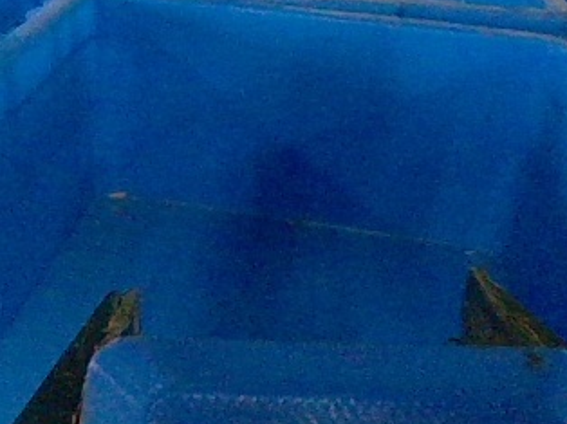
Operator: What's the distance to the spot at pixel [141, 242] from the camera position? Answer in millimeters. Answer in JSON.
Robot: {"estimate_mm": 489}
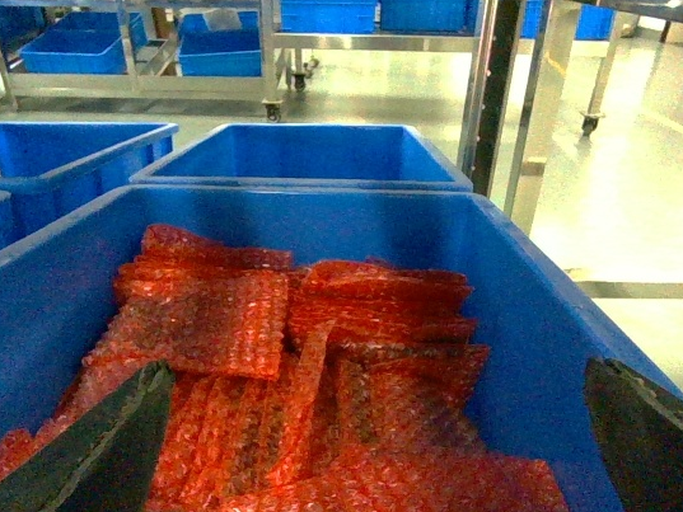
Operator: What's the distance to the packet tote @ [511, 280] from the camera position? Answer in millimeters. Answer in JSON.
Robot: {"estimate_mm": 344}
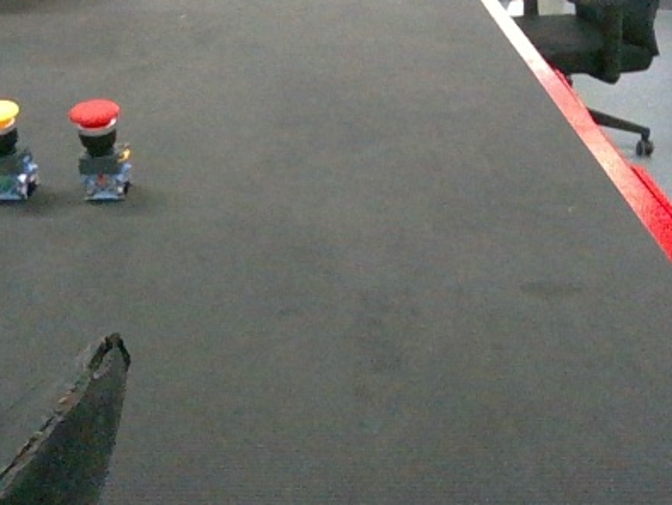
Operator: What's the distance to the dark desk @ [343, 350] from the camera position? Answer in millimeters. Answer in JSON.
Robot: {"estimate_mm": 424}
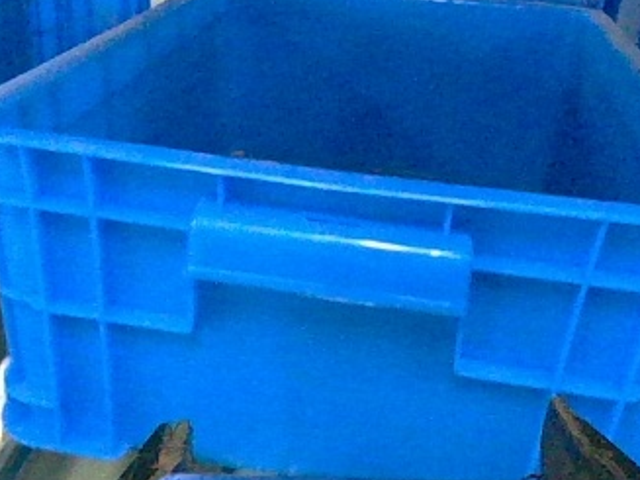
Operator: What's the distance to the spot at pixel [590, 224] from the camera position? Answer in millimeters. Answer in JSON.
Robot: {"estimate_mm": 275}
